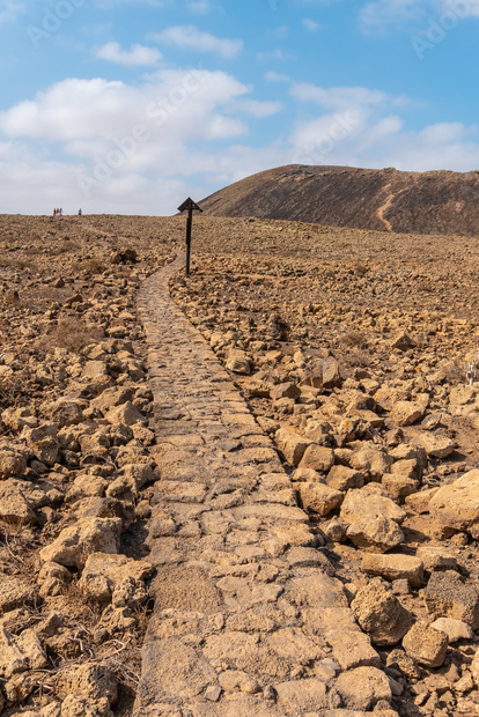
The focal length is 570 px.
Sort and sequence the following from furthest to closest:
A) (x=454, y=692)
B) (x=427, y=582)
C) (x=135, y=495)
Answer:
(x=135, y=495), (x=427, y=582), (x=454, y=692)

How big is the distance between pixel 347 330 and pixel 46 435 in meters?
7.49

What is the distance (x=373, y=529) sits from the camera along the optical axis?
4183 millimetres

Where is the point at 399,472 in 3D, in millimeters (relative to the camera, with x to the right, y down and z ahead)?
(1402, 1004, 5130)

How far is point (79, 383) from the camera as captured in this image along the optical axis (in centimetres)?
716

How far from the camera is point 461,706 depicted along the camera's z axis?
2924 millimetres

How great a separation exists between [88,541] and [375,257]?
2384cm

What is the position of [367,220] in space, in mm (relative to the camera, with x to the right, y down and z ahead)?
(17517, -19079, 80781)

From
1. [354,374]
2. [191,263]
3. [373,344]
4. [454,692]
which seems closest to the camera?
[454,692]

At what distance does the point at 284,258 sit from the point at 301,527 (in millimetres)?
21861

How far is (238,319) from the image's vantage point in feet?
39.7

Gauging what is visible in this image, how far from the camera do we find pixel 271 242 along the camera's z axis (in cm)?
3347

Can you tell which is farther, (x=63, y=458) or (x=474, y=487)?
(x=63, y=458)

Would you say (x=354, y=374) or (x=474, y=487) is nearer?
(x=474, y=487)

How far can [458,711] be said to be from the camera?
114 inches

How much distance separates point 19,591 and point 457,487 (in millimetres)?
3242

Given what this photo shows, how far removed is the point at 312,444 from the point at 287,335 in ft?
18.2

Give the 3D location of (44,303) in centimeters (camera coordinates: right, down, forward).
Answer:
(-462, -130, 1332)

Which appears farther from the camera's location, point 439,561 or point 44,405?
point 44,405

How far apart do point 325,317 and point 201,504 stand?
8992 millimetres

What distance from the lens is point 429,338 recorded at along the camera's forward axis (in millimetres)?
10681

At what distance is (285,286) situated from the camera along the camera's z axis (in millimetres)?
17953

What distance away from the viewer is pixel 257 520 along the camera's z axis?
173 inches
